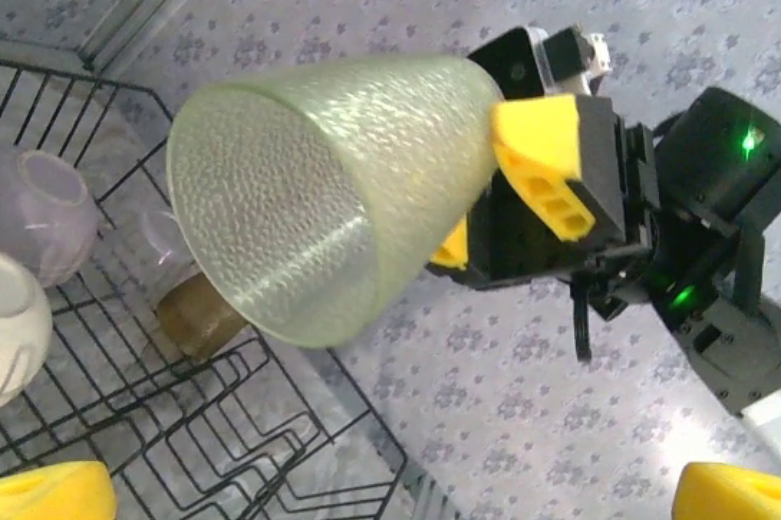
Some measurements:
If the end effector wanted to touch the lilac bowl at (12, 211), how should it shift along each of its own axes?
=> 10.3 inches to the left, 2.0 inches down, 11.7 inches forward
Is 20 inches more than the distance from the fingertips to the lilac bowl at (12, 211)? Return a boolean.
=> true
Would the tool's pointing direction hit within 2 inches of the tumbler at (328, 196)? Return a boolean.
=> true
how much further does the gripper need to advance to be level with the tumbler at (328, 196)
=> about 4.5 inches
